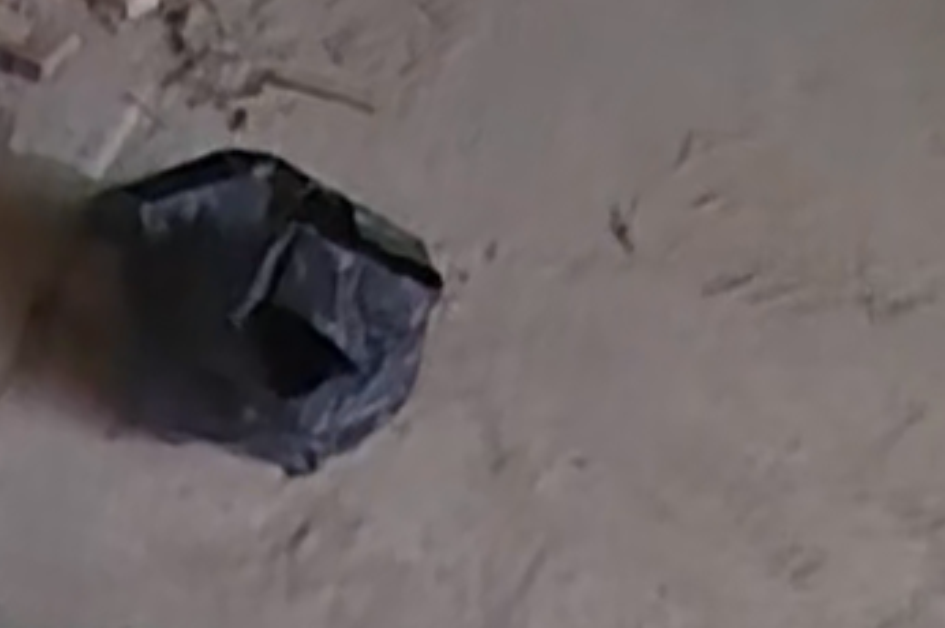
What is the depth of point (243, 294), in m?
0.970
